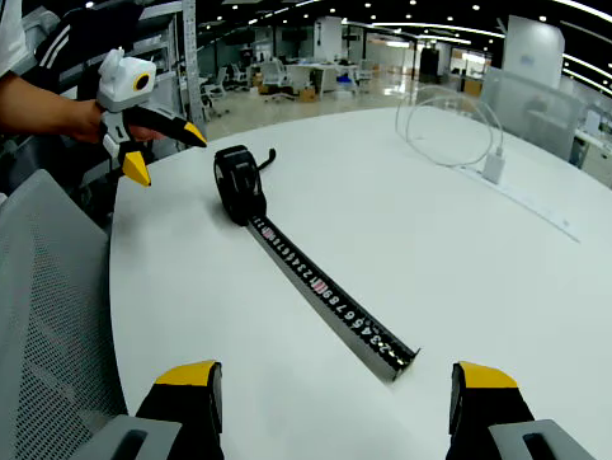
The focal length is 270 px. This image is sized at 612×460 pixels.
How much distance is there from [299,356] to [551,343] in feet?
0.77

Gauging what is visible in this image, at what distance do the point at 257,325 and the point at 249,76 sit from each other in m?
5.62

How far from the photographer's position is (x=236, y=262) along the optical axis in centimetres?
27.4

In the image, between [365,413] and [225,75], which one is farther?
[225,75]

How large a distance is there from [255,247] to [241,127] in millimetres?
3097

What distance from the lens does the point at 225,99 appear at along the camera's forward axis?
14.582 feet

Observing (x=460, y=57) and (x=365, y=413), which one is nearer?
(x=365, y=413)

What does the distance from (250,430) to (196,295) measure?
137mm

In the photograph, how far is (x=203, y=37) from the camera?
4403 millimetres

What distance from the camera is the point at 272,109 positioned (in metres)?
3.66

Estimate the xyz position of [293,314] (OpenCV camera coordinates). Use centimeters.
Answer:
(-1.1, 7.1, 22.0)

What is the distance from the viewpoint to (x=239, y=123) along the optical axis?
3178mm

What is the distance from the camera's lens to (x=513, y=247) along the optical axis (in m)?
0.26

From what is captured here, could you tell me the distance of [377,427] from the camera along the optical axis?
138mm

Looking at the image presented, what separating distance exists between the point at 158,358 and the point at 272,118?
3.45m

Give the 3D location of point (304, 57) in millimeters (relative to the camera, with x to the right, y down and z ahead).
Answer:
(-145, -3686, 4928)

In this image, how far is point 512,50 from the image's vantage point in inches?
117.95

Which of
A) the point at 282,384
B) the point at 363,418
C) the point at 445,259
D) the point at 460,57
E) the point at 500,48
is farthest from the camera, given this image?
the point at 460,57

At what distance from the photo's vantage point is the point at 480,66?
13.215ft

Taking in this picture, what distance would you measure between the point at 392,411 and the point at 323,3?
6.56 meters

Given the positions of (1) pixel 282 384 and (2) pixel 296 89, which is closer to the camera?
(1) pixel 282 384

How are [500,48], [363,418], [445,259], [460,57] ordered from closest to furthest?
[363,418]
[445,259]
[500,48]
[460,57]

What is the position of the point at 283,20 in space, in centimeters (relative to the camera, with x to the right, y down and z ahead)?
(-64.9, -458.0, 460.1)
